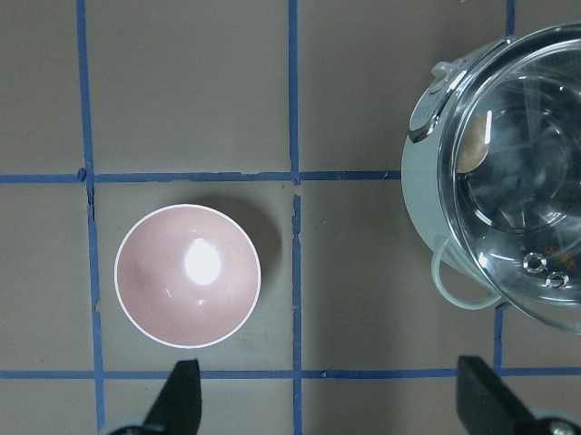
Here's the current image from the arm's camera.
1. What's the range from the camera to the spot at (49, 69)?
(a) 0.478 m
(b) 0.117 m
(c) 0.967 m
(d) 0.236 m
a
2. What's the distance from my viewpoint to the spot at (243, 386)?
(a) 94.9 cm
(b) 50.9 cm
b
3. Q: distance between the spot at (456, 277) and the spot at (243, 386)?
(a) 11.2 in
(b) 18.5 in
a
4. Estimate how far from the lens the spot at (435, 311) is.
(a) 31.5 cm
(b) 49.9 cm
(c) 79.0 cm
b
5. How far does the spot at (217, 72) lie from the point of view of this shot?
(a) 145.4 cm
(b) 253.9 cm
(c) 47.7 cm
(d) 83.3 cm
c
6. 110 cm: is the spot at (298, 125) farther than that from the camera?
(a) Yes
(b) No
b
